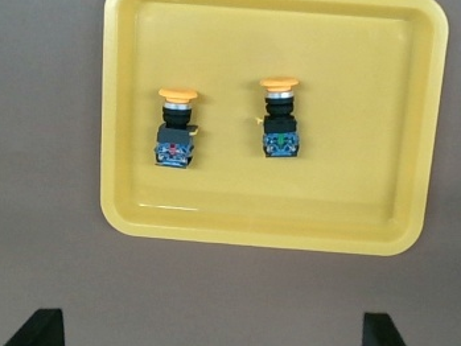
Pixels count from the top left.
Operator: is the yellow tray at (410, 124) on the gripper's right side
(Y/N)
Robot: Y
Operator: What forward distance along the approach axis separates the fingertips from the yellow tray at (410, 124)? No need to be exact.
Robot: The approach depth from the fingertips to the yellow tray at (410, 124) is about 14 inches.
